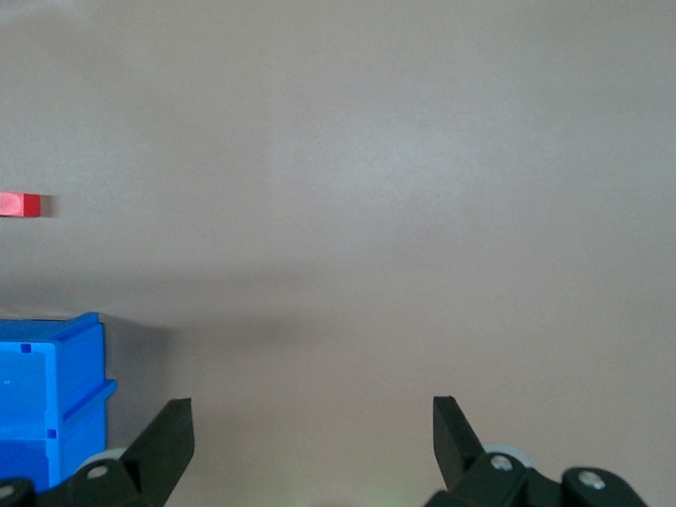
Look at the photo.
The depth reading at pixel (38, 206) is 0.644 metres.
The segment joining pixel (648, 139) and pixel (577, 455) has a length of 0.548 metres.
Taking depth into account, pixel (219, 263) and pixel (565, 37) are 0.652 metres apart.
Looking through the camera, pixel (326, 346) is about 0.683 metres away.
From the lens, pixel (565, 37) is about 0.630 metres away.
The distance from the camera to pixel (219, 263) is 0.664 metres.
